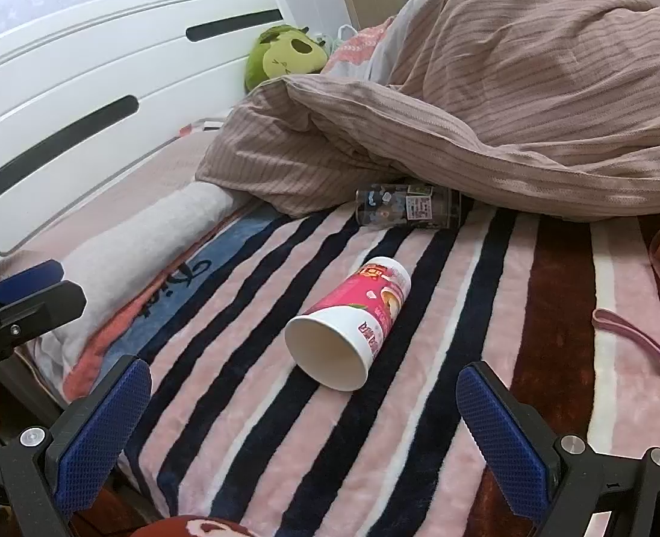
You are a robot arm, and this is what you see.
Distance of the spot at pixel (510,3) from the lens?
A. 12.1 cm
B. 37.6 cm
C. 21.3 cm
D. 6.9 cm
B
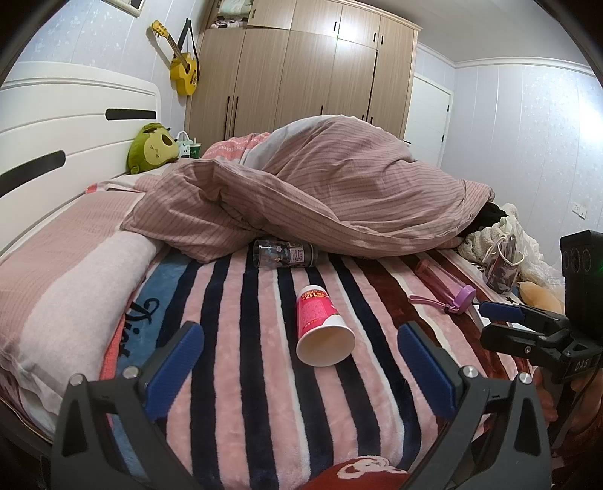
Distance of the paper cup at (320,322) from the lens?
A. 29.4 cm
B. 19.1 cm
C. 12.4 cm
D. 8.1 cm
A
